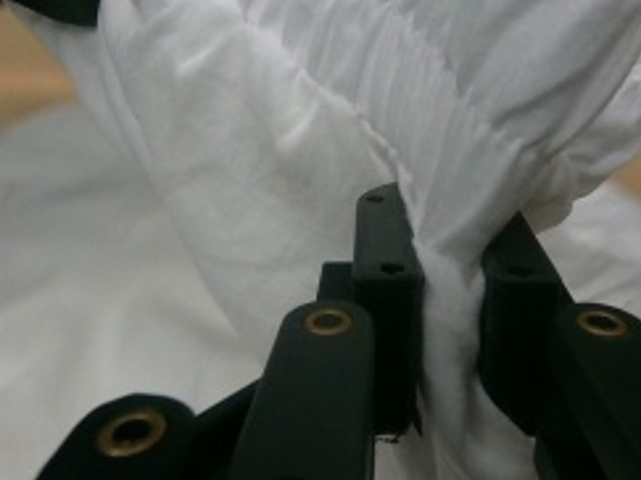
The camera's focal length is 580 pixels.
1. Please tell me the depth of the ribbed cloth at (449, 249) as seen from the camera.
~8.7 centimeters.
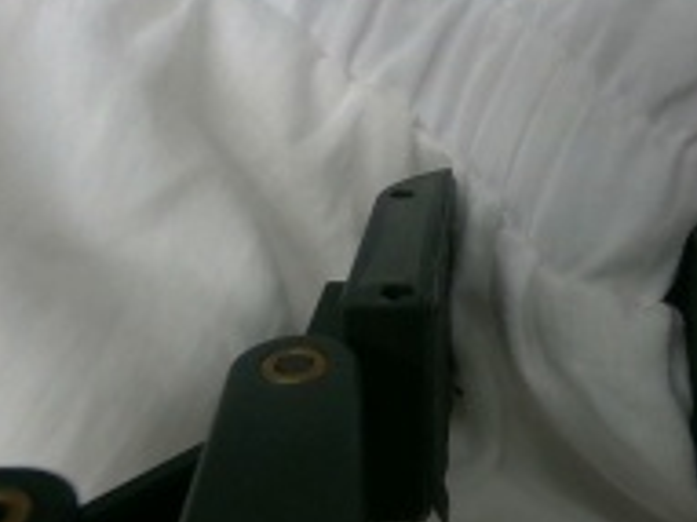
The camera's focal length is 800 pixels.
2. Please tell me the depth of the point at (374, 158) as seen from the camera.
~11.0 centimeters.
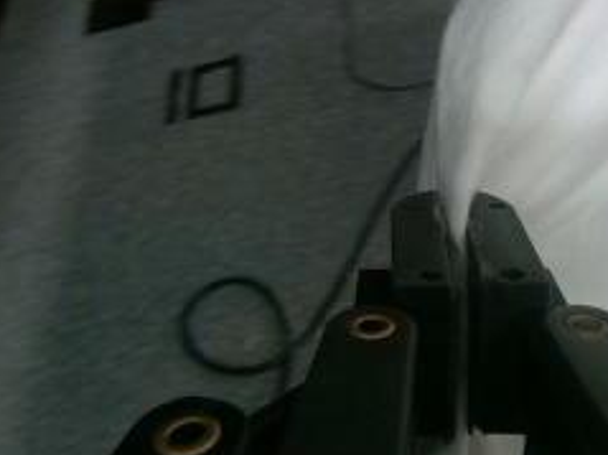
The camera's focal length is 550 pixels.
3. Please tell me the depth of the point at (578, 349) as seen from the camera.
~6.4 centimeters.
